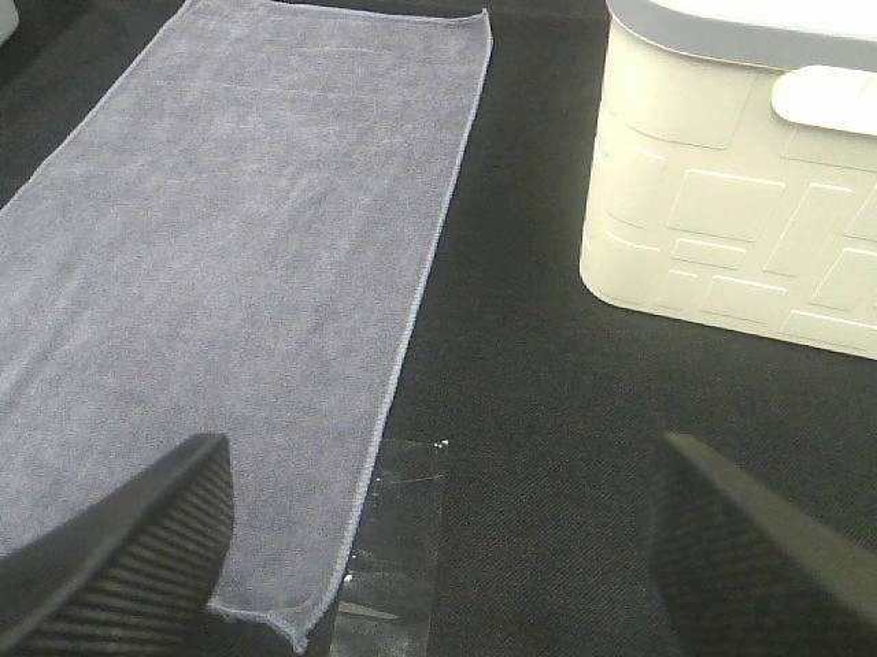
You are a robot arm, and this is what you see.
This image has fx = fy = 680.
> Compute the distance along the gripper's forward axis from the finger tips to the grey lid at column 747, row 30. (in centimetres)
About 19.8 centimetres along the axis.
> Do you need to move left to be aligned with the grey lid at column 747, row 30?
No
